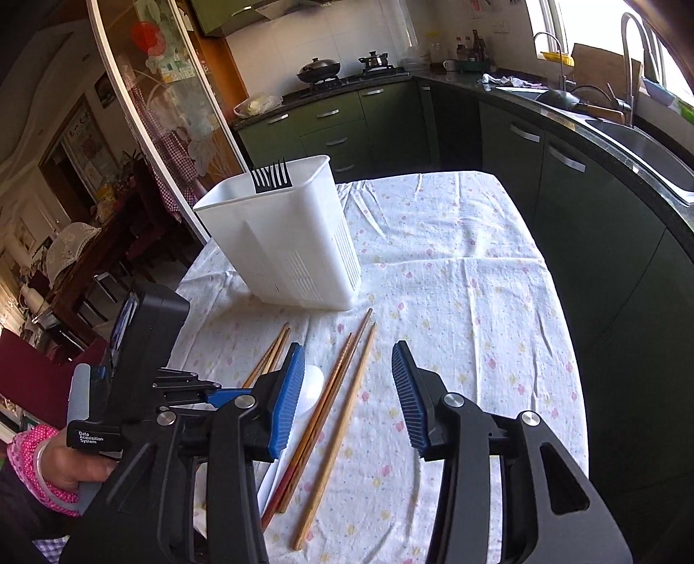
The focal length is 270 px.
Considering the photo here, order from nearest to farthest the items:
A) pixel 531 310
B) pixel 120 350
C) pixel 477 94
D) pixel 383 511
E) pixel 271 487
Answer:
pixel 120 350
pixel 383 511
pixel 271 487
pixel 531 310
pixel 477 94

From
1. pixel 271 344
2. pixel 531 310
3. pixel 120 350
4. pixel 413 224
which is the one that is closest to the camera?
pixel 120 350

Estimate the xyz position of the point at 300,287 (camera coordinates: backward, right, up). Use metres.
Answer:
(-0.282, -0.047, -0.001)

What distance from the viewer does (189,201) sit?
1.150 metres

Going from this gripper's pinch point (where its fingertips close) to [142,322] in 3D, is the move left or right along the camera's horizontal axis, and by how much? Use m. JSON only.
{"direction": "left", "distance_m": 0.106}

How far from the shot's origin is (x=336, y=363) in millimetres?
255

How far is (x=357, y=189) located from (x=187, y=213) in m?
0.941

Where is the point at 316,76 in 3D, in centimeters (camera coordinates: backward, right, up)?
(-142.7, -19.4, 145.6)

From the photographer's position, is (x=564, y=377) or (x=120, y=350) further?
(x=564, y=377)

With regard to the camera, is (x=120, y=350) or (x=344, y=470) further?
(x=344, y=470)

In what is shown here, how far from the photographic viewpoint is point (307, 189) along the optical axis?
187 mm

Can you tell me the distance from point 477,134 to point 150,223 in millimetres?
2206

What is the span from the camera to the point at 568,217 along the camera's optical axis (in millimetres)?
458

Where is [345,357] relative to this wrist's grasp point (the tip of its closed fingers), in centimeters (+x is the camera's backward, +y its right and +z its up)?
(-13.1, -0.1, -3.4)

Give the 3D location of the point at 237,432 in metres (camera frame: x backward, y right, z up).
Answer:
(-0.062, -0.030, -0.041)

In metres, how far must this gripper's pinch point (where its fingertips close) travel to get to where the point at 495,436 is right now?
0.081

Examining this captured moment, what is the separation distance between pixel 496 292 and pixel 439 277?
0.068 metres

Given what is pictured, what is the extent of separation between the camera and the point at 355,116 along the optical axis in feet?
4.965

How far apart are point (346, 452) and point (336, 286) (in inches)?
6.16

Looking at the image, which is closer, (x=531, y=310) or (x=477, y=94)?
(x=531, y=310)

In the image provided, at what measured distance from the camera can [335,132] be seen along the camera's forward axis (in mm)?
1604

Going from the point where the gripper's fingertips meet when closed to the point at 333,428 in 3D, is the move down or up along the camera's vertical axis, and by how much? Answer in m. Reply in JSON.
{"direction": "down", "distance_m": 0.089}

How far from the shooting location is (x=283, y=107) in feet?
4.759

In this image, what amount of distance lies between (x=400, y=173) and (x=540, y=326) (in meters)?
1.886

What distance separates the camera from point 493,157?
78.3 centimetres

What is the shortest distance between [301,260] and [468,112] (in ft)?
3.447

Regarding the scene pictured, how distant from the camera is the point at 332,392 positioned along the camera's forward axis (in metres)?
0.234
